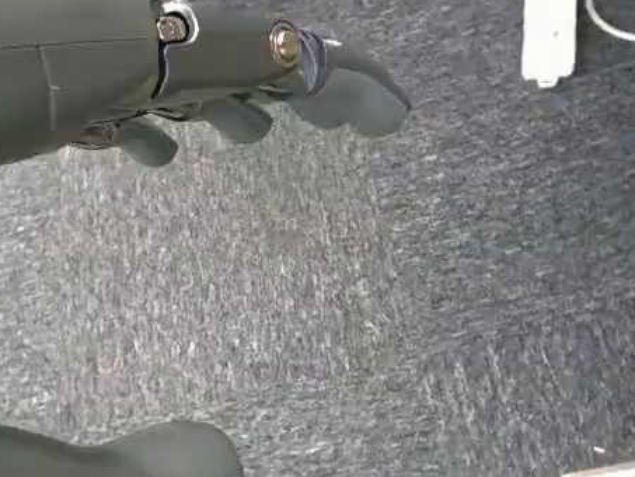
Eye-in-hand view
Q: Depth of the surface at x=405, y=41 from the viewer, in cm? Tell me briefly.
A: From the viewpoint of this photo, the surface at x=405, y=41 is 83.4 centimeters away.
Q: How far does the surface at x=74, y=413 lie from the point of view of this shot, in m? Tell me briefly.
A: The distance from the camera to the surface at x=74, y=413 is 0.759 meters.
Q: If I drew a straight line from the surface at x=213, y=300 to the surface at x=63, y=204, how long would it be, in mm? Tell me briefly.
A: Going straight from the surface at x=213, y=300 to the surface at x=63, y=204 covers 318 millimeters.
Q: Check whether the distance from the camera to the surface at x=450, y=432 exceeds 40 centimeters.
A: yes
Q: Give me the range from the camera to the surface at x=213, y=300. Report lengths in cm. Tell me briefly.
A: From the lens, the surface at x=213, y=300 is about 76.8 centimeters away.
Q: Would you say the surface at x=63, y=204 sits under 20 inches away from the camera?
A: no
